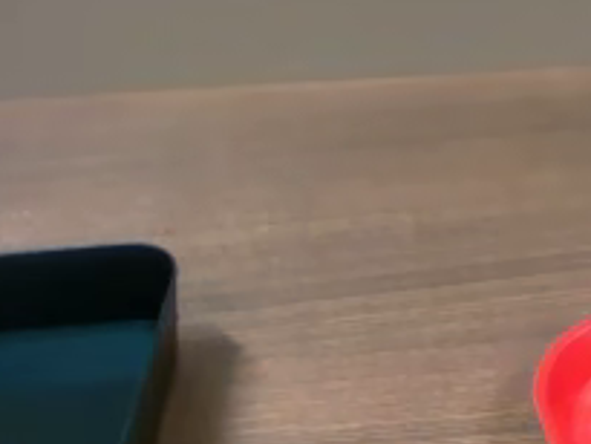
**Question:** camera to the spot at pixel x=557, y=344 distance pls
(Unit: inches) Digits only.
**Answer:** 13.6

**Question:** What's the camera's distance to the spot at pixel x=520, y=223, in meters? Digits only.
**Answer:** 0.446

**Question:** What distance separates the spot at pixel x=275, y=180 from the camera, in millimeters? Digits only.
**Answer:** 516

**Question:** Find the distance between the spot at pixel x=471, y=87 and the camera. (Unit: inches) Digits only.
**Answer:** 23.0

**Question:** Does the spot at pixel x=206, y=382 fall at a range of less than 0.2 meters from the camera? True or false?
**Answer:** false

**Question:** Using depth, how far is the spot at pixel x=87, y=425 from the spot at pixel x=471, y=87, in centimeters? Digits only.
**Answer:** 32.6

